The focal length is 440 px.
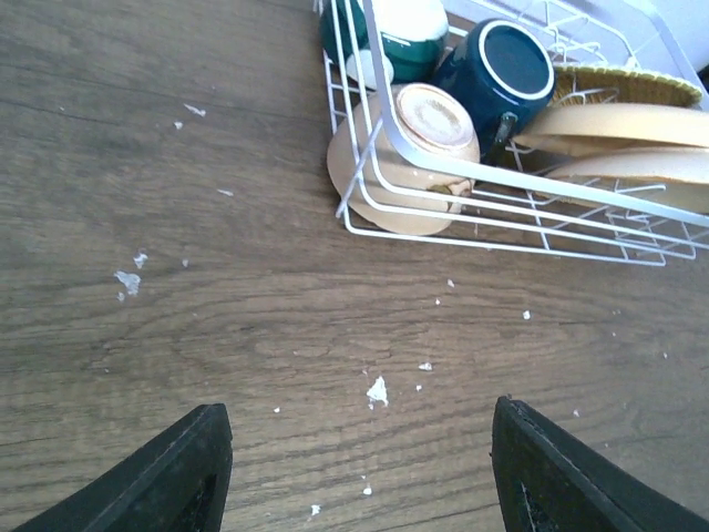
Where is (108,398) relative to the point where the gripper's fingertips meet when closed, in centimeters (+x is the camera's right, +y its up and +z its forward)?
(-12.7, -3.0, 12.2)

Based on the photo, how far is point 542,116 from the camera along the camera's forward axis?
0.352m

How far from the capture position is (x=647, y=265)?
0.480 meters

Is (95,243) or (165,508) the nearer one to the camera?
(165,508)

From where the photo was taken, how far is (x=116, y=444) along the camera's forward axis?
0.691 ft

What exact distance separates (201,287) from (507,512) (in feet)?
0.716

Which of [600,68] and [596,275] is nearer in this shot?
[600,68]

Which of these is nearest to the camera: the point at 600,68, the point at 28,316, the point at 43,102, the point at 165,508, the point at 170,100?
the point at 165,508

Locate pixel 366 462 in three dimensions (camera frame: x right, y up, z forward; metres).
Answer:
(0.004, -0.115, 0.258)

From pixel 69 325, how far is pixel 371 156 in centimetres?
18.7

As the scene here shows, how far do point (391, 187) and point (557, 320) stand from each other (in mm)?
226

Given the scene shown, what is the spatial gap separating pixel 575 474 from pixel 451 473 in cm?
24.3

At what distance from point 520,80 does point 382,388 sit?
0.247 metres

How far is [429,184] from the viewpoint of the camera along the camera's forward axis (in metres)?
0.288

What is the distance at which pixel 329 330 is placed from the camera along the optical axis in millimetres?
285

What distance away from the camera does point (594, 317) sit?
403 millimetres

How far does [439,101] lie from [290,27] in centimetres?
18.0

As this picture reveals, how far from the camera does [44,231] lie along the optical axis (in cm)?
23.7

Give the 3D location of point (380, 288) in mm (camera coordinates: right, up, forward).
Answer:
(16, -14, 315)

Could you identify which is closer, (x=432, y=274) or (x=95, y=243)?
(x=95, y=243)

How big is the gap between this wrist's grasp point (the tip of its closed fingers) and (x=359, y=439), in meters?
0.181

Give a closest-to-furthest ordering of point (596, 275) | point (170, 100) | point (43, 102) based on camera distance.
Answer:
point (43, 102) → point (170, 100) → point (596, 275)

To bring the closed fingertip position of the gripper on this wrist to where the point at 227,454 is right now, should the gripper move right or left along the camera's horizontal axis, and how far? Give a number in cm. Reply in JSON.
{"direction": "left", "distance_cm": 3.0}

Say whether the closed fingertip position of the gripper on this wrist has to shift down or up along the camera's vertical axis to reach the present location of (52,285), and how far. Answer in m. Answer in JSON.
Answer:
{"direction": "up", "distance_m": 0.026}

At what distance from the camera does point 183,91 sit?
1.033ft

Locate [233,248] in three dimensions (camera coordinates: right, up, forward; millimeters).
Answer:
(-81, 14, 280)

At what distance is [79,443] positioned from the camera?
0.671ft
